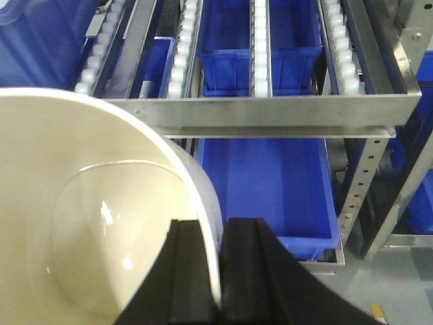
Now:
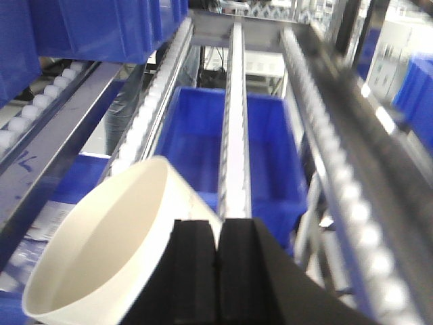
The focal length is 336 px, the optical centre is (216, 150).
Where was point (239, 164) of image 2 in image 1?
[263, 15]
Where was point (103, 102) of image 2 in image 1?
out of view
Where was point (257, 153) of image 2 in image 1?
[284, 15]
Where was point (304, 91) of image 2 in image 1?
out of view
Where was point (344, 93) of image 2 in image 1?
out of view
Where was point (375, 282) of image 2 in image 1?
[345, 70]
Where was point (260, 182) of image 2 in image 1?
[288, 40]
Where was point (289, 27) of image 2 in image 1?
out of view
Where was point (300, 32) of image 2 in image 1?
out of view
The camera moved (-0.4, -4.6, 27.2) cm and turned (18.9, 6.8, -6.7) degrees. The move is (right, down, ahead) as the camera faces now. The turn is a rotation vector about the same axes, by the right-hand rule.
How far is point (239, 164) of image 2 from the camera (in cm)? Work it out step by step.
In image 1: (263, 15)
Lens distortion: small
With the camera's turn undone = (263, 15) rotated by (-18.9, -6.8, 6.7) degrees = (229, 137)
Disparity in y = 137 − 164 = -27 px
Pixels from centre = 137 − 150 = -13 px
Depth = (focal length × move down − pixels from centre × move ahead) ÷ disparity = (336 × (-4.6) − (-13) × 27.2) ÷ (-27) = (-1545.6 − (-353.6)) ÷ (-27) = -1192 ÷ (-27) = 44.1 cm
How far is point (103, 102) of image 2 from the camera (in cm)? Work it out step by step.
In image 1: out of view, so can't triangulate
Estimated depth ≈ 53.2 cm
